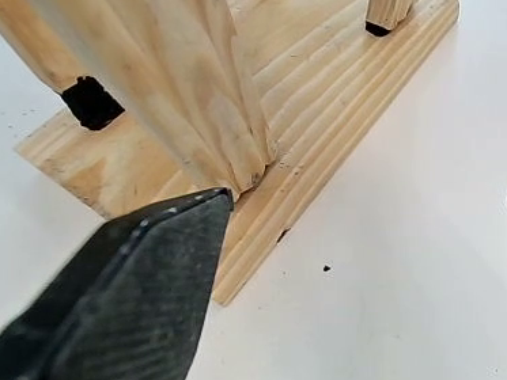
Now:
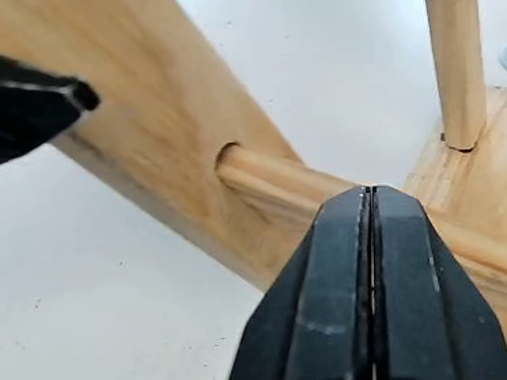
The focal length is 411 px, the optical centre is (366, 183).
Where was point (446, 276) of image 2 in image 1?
on the gripper
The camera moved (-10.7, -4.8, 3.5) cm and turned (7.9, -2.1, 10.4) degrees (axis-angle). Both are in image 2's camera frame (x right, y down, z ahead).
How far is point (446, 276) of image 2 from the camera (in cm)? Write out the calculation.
In image 1: it moves with the camera, so can't triangulate
Depth ≈ 6.8 cm
